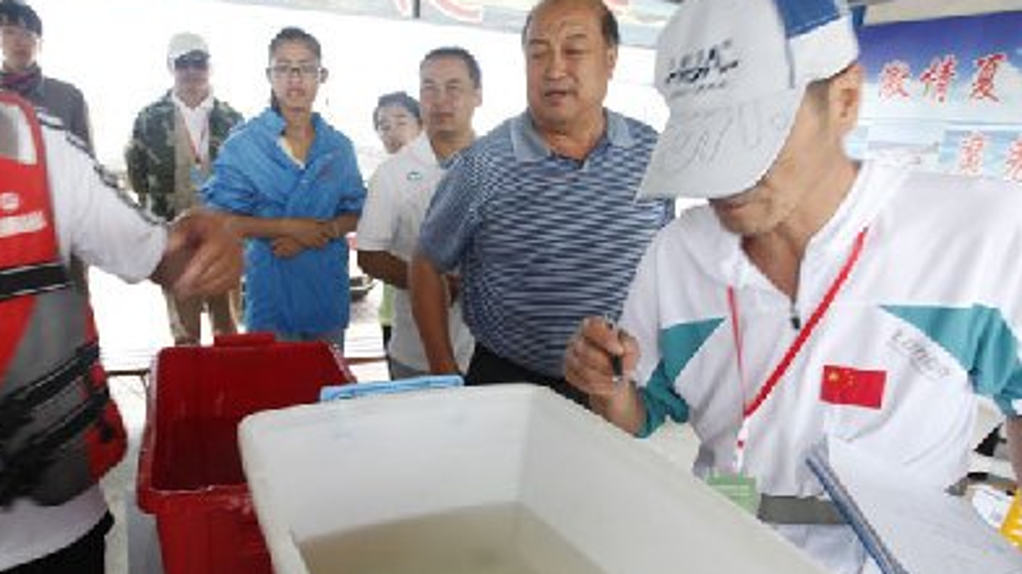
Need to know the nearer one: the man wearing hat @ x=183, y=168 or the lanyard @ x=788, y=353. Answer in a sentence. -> The lanyard sits closer.
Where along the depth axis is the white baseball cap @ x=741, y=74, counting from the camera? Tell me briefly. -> 0.873 metres from the camera.
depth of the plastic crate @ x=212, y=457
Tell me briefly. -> Around 1.296 metres.
